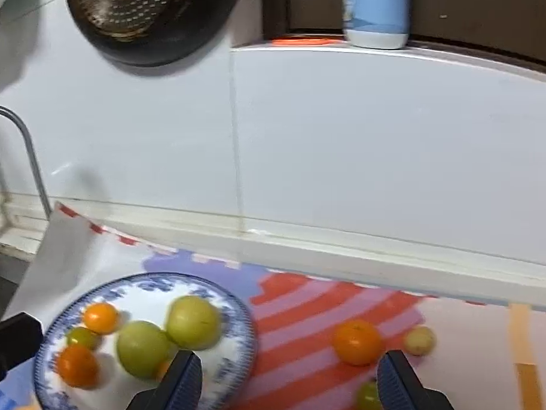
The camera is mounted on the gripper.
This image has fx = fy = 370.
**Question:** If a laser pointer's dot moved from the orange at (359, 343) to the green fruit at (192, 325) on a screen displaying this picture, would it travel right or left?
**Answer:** Left.

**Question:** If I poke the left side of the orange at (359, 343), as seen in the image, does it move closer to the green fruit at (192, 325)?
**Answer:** No.

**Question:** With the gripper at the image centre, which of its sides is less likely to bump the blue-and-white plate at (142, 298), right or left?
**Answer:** Right.

